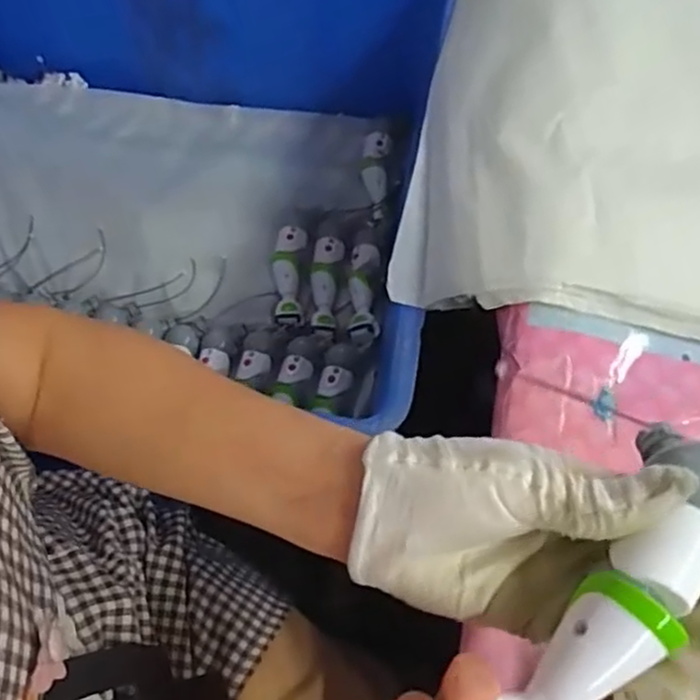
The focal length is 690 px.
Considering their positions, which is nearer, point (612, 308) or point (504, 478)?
point (504, 478)

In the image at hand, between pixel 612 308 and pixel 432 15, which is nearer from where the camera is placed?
pixel 612 308

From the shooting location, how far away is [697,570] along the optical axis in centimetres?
22.5

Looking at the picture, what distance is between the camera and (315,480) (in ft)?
0.919

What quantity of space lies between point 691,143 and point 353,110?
427mm

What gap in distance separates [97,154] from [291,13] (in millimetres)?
269

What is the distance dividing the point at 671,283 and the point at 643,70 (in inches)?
6.88

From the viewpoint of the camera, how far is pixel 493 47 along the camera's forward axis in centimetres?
54.5

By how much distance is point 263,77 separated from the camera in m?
0.789

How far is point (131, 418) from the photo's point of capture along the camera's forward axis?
32.9 centimetres

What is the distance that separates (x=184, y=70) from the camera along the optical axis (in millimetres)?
788

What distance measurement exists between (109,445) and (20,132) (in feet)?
1.988

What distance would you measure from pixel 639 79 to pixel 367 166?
1.101 ft

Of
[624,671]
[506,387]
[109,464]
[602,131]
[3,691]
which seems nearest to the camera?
[624,671]

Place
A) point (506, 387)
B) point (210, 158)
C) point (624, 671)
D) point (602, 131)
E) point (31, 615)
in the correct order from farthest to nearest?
1. point (210, 158)
2. point (602, 131)
3. point (506, 387)
4. point (31, 615)
5. point (624, 671)

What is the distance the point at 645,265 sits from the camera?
0.431 meters

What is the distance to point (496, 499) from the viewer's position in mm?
244

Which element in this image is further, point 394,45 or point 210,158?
point 210,158

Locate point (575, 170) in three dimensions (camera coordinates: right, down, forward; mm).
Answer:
(147, -117, 470)

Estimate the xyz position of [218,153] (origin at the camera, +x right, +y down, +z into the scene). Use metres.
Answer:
(-0.155, -0.228, 0.807)

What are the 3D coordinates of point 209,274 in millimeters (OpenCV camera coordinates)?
(-152, -80, 732)

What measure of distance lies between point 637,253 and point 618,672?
284 millimetres

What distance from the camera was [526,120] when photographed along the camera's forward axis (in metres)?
0.503
